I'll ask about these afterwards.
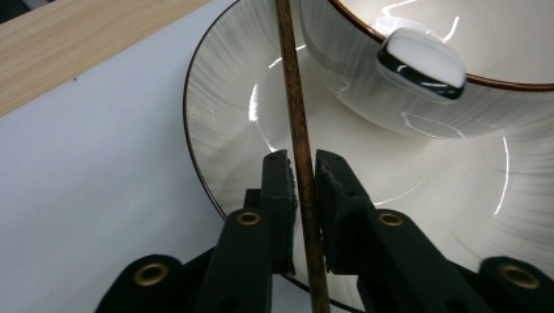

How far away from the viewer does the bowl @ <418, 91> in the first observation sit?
0.053 meters
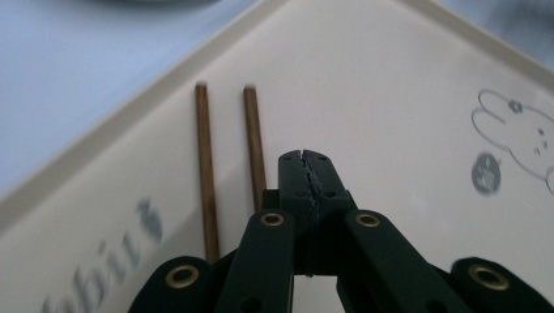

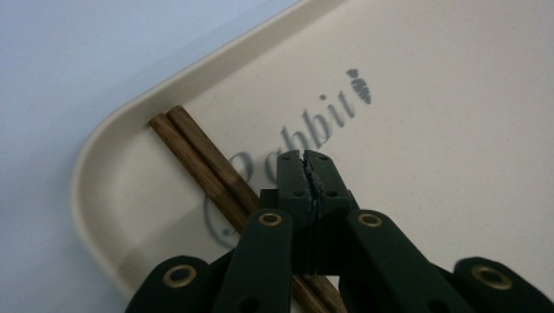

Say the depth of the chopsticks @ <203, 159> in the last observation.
0.113 meters
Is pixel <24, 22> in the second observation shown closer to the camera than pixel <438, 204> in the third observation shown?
no
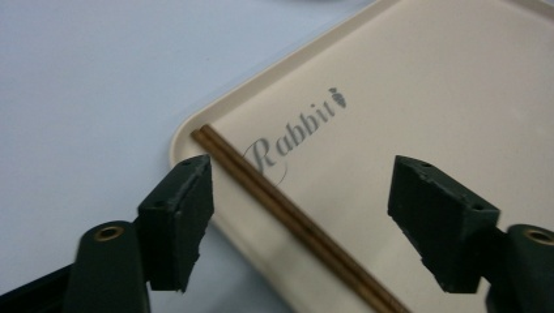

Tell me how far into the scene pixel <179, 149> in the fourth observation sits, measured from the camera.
0.177 meters
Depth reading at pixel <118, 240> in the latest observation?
0.064 meters
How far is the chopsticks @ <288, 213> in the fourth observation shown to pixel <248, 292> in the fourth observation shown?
0.047 meters
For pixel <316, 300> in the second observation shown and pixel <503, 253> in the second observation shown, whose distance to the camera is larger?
pixel <503, 253> in the second observation shown
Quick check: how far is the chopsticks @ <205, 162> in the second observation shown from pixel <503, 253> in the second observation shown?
0.170 meters
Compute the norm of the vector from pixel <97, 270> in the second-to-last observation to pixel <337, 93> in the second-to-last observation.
0.124 meters
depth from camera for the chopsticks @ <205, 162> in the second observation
0.146 meters
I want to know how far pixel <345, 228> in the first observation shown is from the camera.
0.075 meters
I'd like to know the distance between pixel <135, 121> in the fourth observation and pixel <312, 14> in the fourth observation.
0.191 meters
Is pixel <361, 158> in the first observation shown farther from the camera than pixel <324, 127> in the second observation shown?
no
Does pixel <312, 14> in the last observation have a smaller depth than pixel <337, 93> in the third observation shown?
no
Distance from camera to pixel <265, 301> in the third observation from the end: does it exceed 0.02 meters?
yes
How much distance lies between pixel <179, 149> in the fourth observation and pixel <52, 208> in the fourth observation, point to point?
0.078 meters
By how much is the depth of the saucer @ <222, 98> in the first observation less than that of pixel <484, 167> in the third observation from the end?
0.042 meters
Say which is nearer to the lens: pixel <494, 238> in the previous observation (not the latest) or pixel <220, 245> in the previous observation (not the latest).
pixel <220, 245> in the previous observation (not the latest)
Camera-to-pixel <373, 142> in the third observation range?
0.134 meters
